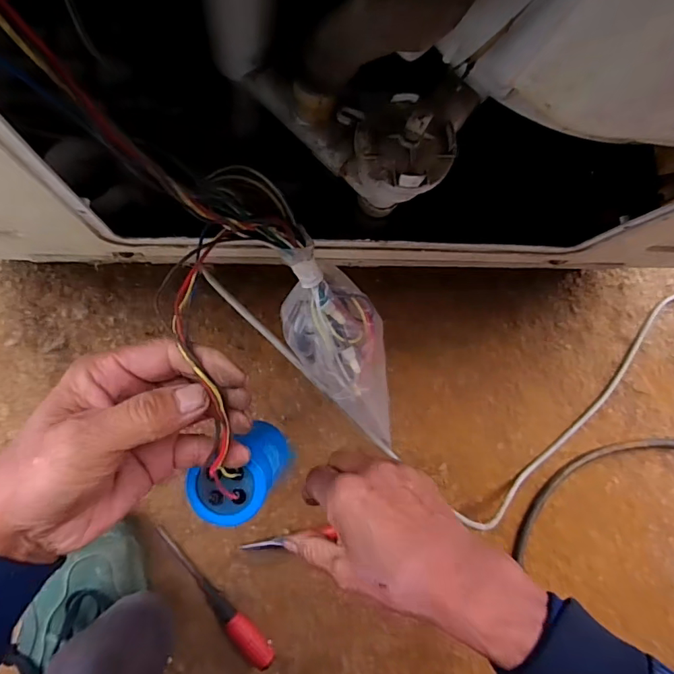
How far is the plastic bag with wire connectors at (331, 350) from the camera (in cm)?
36.4
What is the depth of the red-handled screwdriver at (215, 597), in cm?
46.9
